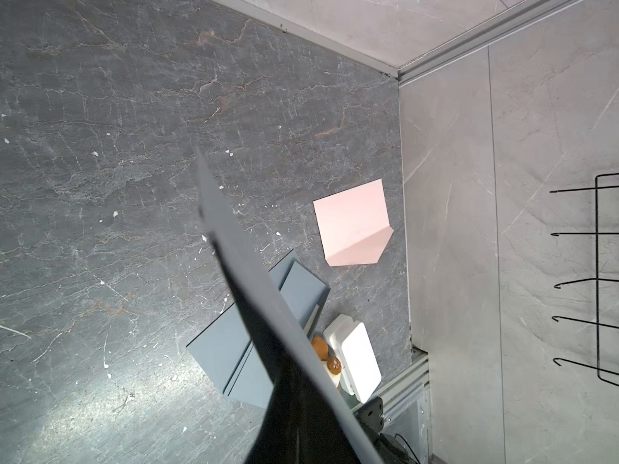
the spot at (483, 54) distance to camera (mm) = 588
the spot at (167, 179) camera depth (mm) = 343
the spot at (413, 108) distance to camera (mm) = 730
measured depth of the spot at (494, 85) (mm) = 580
the spot at (328, 384) distance from viewpoint (mm) = 88
the spot at (25, 237) z distance from camera (mm) = 261
